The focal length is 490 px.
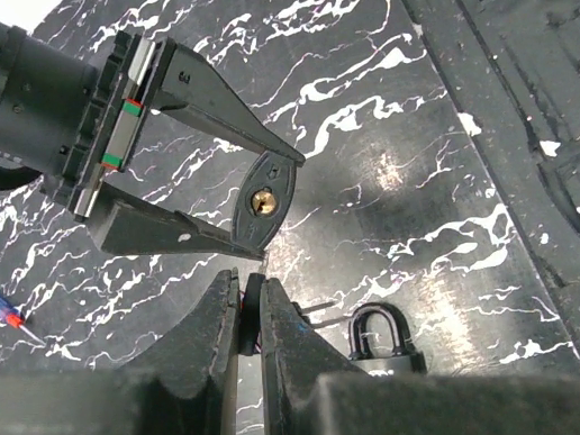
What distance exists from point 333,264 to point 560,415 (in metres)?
0.375

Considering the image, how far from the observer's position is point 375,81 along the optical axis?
41.0cm

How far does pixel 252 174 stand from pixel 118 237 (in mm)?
65

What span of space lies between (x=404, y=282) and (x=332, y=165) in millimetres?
115

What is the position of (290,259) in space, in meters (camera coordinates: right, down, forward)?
(0.000, 0.036, 0.427)

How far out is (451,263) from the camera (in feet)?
1.191

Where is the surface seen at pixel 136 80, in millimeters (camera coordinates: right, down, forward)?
(-65, -58, 202)

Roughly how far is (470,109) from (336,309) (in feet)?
0.609

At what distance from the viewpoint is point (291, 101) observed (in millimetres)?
447

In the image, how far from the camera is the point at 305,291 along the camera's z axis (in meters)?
0.416

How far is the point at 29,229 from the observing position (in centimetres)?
61.9

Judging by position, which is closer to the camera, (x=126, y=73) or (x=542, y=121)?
(x=126, y=73)

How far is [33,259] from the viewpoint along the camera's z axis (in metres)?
0.607

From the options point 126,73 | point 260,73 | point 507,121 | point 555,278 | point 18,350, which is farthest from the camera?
point 18,350

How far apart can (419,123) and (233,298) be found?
0.308m

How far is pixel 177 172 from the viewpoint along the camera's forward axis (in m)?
0.503

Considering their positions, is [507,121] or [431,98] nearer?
[507,121]

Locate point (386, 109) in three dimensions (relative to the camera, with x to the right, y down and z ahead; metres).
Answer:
(0.078, -0.088, 0.402)

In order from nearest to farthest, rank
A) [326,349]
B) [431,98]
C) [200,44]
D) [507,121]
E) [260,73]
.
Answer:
[326,349]
[507,121]
[431,98]
[260,73]
[200,44]

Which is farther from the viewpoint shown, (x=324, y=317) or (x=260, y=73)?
(x=260, y=73)

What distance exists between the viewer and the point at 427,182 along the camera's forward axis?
37.9cm

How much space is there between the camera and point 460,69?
0.382 m

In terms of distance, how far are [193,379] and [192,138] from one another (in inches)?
17.70
